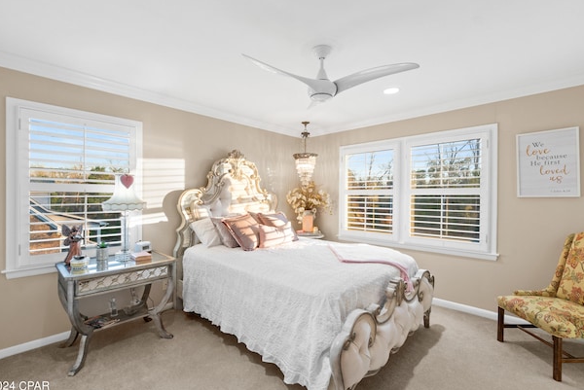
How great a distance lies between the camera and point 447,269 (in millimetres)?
3725

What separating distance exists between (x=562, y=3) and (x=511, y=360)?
8.79 feet

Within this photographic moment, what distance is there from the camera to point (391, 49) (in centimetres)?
239

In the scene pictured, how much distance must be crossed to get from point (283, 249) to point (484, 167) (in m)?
2.51

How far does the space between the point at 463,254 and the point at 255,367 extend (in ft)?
9.00

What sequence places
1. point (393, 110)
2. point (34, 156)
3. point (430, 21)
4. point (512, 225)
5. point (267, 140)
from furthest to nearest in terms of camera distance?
point (267, 140)
point (393, 110)
point (512, 225)
point (34, 156)
point (430, 21)

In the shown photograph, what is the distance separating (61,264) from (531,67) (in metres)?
4.61

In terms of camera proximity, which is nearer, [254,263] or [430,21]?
[430,21]

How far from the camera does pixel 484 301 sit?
11.2ft

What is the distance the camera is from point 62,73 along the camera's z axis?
2.77m

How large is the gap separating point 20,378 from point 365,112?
4.40 metres

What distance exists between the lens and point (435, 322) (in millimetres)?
3255

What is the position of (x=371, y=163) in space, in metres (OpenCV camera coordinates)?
(1.20, -0.47, 4.49)

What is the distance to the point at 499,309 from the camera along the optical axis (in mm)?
2847

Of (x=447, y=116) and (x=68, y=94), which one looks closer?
(x=68, y=94)

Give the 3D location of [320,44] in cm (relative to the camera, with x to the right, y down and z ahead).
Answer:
(22, -117, 229)

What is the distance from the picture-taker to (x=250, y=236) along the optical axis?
323 centimetres

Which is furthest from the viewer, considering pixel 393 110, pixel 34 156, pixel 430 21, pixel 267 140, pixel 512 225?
pixel 267 140

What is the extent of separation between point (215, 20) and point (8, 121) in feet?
6.73

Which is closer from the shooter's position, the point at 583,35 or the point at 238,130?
the point at 583,35

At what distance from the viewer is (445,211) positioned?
375 centimetres

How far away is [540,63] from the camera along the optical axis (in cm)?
264

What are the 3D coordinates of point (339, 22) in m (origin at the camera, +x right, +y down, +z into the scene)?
(0.32, -1.18, 2.04)
